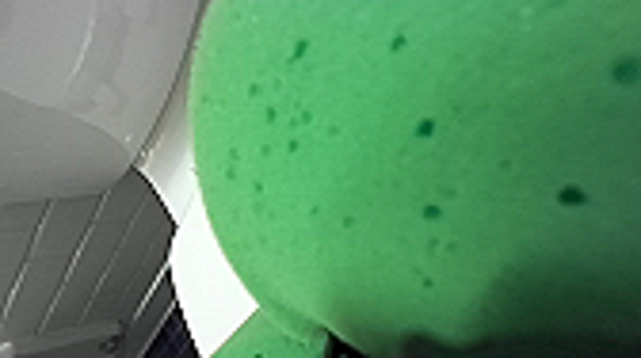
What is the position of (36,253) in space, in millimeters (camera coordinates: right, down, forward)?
(-493, 128, 593)

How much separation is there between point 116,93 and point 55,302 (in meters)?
0.610

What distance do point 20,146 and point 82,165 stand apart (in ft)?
0.177

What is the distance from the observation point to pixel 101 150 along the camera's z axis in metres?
0.355

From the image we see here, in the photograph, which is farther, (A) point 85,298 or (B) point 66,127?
(A) point 85,298

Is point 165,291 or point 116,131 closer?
point 116,131

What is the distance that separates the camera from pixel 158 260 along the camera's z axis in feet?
2.803

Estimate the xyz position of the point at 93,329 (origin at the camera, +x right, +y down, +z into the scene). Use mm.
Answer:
(-540, 367, 821)

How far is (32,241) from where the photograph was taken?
57.4cm

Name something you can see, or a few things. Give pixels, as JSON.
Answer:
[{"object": "sponge", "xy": [421, 161]}]

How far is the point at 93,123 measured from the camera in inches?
13.20

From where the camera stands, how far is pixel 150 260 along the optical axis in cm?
83.1

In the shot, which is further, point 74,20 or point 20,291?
point 20,291

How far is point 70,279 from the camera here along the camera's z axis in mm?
686

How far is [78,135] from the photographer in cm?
33.5

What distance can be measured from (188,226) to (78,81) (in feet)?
0.567

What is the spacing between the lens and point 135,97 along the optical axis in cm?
34.1

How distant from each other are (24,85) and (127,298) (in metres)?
0.724
